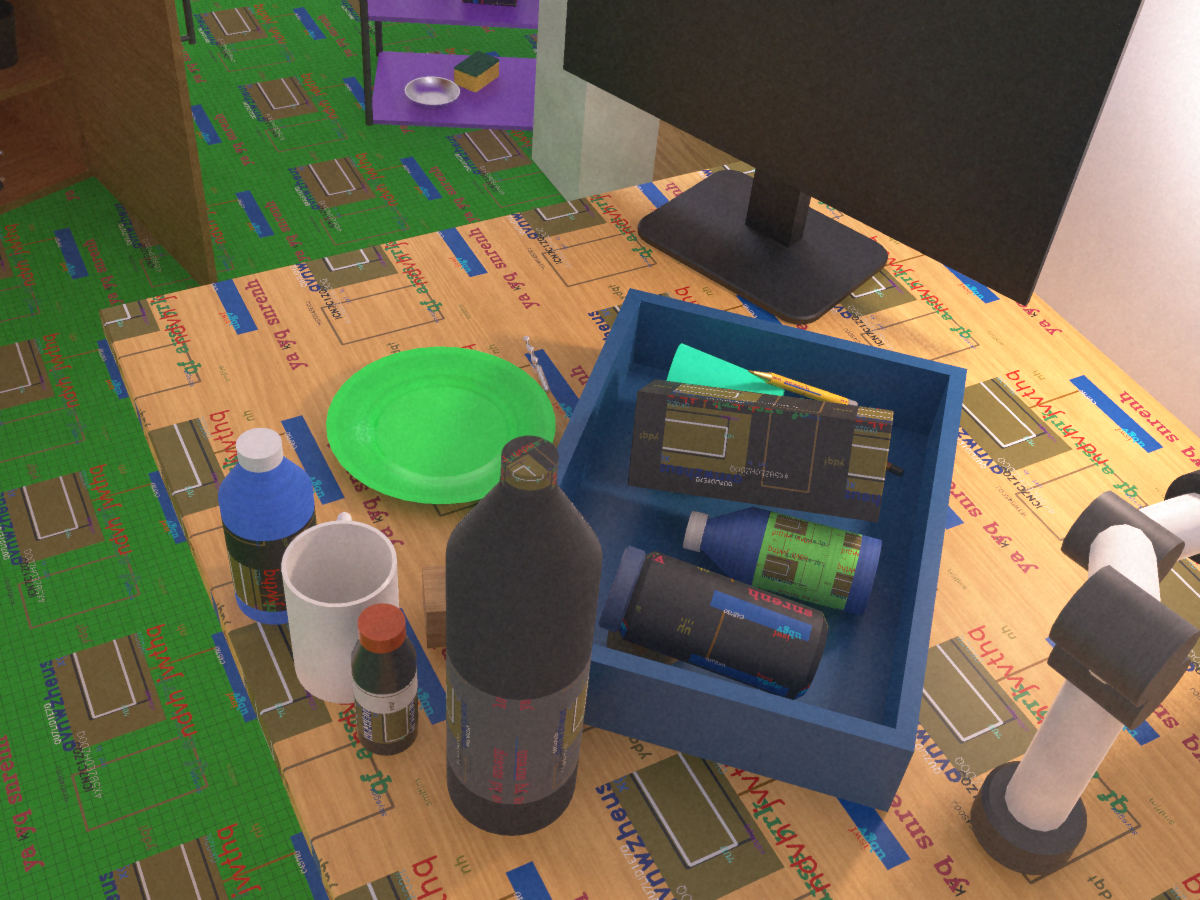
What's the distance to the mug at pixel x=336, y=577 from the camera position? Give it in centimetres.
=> Close to 96 cm.
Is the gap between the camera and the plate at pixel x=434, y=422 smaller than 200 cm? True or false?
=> true
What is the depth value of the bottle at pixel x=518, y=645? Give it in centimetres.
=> 74 cm.
